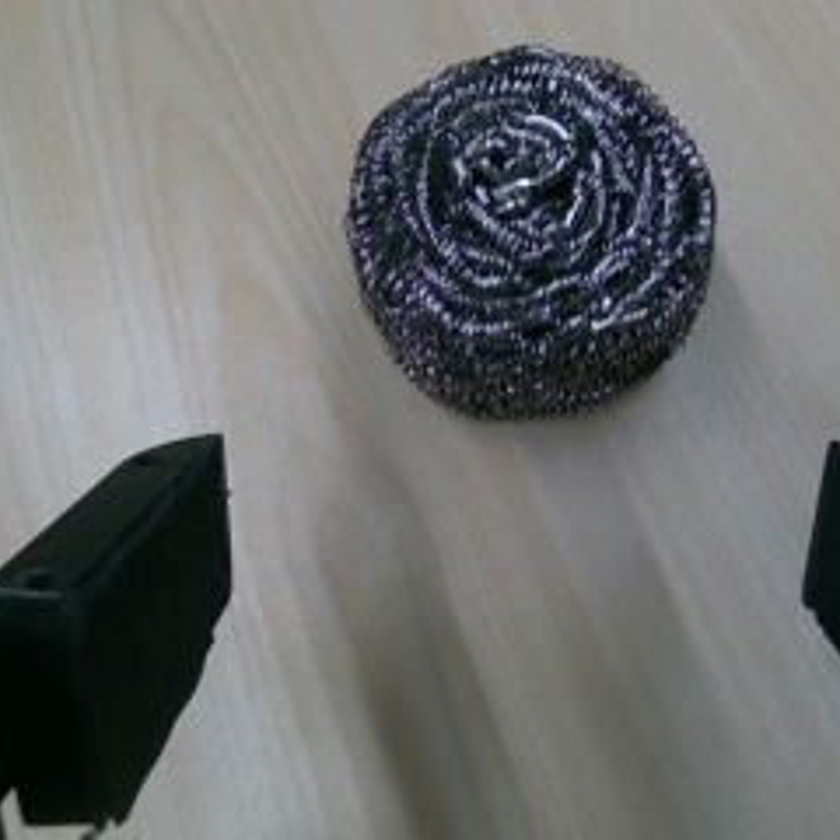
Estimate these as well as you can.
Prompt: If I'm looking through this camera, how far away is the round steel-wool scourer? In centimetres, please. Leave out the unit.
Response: 11.2

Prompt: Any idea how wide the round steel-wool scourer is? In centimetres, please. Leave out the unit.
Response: 5.5

